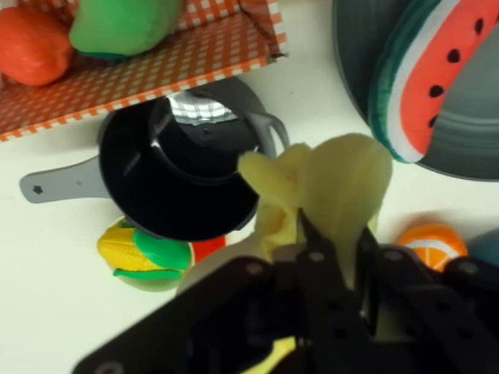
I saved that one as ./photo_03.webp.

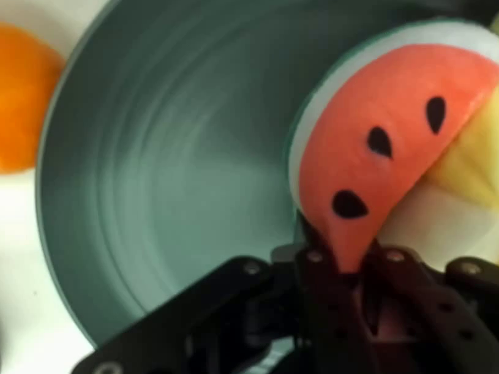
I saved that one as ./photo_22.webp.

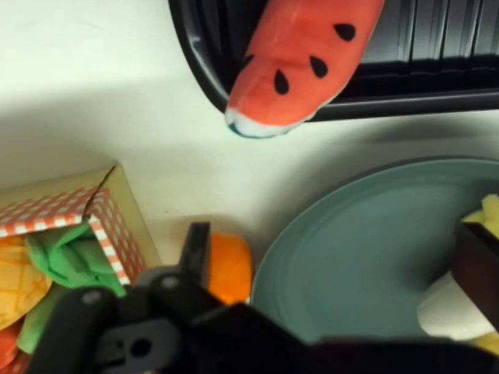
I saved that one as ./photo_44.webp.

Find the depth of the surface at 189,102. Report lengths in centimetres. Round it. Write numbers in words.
twenty-nine centimetres
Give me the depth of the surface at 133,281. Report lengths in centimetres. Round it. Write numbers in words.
twenty-four centimetres
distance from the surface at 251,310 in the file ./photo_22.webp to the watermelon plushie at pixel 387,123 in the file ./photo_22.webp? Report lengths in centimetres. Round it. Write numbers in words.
seven centimetres
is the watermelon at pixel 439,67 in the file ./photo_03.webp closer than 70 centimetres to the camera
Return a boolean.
true
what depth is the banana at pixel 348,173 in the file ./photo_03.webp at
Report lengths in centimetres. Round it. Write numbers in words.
sixteen centimetres
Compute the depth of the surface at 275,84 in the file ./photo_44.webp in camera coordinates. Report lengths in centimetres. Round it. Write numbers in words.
nineteen centimetres
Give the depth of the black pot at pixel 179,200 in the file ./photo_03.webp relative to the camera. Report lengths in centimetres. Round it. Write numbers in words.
thirty-six centimetres
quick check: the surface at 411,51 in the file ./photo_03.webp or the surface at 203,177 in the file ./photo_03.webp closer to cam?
the surface at 411,51 in the file ./photo_03.webp
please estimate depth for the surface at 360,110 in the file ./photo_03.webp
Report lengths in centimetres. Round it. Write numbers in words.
thirty-two centimetres
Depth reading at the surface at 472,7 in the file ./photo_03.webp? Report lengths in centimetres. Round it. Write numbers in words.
twenty-seven centimetres
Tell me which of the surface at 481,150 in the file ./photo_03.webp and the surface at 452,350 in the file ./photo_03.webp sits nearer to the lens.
the surface at 452,350 in the file ./photo_03.webp
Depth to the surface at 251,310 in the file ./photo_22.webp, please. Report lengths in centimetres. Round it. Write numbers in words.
twelve centimetres
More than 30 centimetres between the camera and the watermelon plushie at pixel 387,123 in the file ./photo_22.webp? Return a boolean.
false
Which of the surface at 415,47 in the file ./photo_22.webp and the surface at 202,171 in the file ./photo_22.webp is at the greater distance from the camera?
the surface at 202,171 in the file ./photo_22.webp
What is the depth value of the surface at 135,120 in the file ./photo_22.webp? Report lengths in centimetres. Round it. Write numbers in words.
nineteen centimetres
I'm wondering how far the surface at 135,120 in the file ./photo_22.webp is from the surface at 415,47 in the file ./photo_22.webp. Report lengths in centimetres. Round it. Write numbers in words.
eleven centimetres
